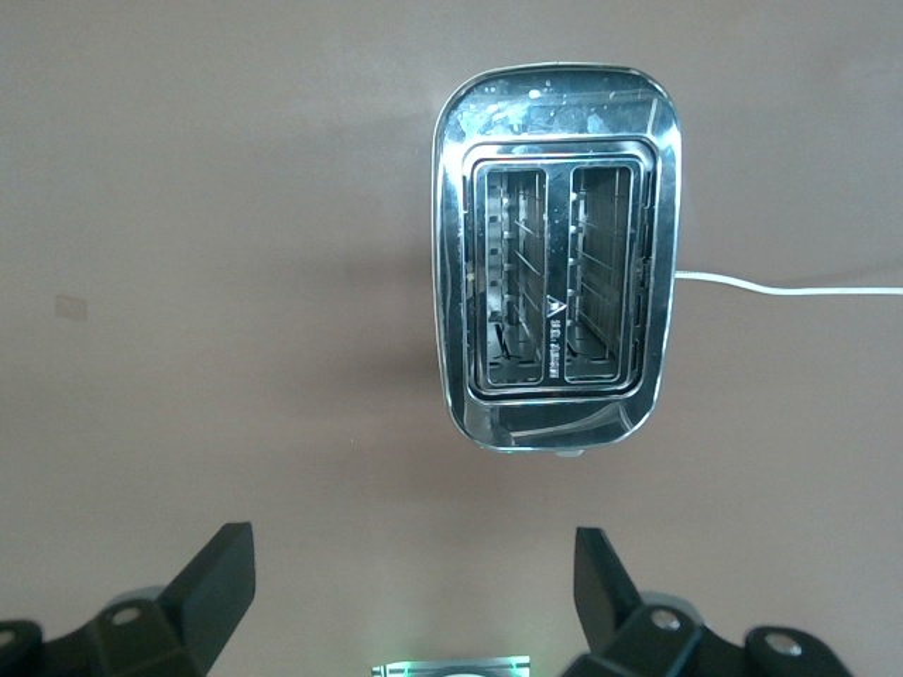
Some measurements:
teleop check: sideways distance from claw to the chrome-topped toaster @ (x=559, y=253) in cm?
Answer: From here, 7.8 cm to the right.
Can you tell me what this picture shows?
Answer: A shiny two-slot toaster with a white cord sits on a plain beige-grey surface, seen from above, with two black gripper fingers at the bottom edge.
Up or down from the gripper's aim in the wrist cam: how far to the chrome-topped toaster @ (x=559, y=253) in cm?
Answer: Approximately 9.3 cm up.
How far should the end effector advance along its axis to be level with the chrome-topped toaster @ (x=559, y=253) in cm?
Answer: Around 19.2 cm forward.
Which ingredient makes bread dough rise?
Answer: Yeast
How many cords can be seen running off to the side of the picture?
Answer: There is one cord.
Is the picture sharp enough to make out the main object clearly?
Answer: Yes, it's reasonably sharp
